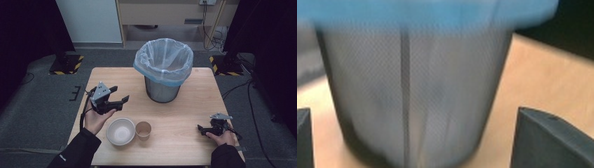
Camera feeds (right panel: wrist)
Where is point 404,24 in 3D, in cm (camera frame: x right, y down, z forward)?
(-2.9, -4.1, 22.8)

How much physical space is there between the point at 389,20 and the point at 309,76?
1.54m

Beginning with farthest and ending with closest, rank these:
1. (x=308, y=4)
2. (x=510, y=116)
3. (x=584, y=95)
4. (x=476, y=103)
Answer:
(x=584, y=95) > (x=510, y=116) > (x=476, y=103) > (x=308, y=4)

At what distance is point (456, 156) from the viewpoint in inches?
14.79

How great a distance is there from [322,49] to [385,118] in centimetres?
9.6

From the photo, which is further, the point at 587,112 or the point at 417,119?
the point at 587,112

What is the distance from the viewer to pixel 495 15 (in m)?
0.25

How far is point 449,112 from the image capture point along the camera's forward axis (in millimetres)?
323

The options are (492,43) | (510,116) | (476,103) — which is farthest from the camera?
(510,116)

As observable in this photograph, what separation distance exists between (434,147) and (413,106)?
0.221 ft

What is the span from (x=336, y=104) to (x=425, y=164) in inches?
4.83

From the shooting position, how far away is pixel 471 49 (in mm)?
293

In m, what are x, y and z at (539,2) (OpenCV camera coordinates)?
(0.069, -0.062, 0.271)

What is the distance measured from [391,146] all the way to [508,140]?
174mm

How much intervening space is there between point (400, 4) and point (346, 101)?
0.15 meters

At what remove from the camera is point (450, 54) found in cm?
28.2

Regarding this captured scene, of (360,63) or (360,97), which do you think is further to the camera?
(360,97)

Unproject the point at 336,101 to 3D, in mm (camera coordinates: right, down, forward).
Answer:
(-125, 20, 354)

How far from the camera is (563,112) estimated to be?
19.89 inches

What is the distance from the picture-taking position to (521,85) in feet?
1.83

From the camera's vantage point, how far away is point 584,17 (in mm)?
1276

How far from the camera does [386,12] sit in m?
0.22

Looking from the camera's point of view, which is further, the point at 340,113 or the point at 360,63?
the point at 340,113
